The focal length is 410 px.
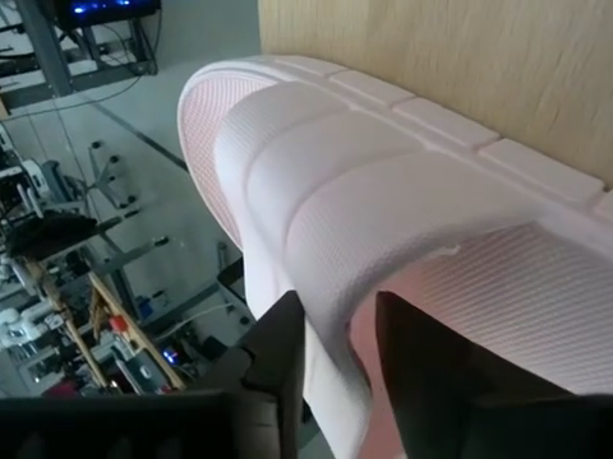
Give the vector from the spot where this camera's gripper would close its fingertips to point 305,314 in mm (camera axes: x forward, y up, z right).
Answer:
(-13, 0, -9)

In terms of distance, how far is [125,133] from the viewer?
3.099 metres

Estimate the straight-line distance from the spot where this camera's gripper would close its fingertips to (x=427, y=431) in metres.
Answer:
0.042

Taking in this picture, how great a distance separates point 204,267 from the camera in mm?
3183

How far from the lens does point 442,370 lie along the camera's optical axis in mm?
66

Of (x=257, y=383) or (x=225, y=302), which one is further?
(x=225, y=302)

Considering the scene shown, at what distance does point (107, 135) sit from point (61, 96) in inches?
53.77

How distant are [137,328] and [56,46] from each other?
1.452m

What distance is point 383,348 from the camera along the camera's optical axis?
0.312 ft

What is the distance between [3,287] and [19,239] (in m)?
1.886

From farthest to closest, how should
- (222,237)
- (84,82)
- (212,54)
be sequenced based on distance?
(222,237), (84,82), (212,54)

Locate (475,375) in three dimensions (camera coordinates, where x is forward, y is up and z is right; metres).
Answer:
(0.062, -0.022, 0.026)

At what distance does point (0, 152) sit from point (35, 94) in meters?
3.181

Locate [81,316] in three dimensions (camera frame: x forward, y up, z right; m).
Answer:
(3.229, -0.693, -1.784)

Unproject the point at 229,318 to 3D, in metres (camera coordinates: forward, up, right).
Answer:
(3.164, -0.683, -0.594)

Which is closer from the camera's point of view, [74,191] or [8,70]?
[8,70]

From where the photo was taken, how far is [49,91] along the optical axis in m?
2.068

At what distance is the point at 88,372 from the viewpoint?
12.359 feet

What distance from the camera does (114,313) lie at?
2336 millimetres

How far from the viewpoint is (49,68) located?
199.2cm

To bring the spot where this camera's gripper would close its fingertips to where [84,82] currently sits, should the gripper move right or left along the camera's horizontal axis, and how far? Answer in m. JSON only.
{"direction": "left", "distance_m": 1.184}

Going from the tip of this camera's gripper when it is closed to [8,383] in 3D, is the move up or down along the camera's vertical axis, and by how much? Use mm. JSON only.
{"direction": "down", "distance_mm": 1614}

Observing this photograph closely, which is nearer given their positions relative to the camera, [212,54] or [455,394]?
[455,394]

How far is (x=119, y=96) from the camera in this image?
9.443ft

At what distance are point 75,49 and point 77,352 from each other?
264.2 centimetres

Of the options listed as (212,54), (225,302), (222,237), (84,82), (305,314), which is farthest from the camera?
(225,302)

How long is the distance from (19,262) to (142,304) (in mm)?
1350
